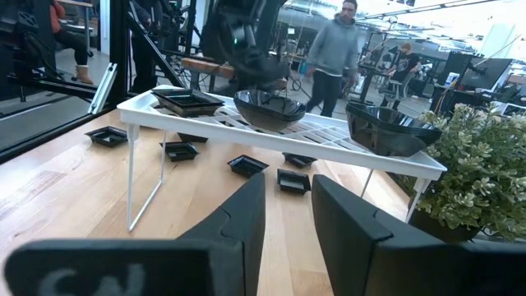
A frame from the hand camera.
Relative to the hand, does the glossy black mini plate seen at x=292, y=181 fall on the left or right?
right

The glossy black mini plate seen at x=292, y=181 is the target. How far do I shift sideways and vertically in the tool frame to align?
right: 44 millimetres, then down: 174 millimetres

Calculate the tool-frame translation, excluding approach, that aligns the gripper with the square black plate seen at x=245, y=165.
left: 46 millimetres, then down: 154 millimetres

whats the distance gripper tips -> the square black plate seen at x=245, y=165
408 millimetres

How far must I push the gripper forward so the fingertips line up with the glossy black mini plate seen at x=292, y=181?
348 millimetres

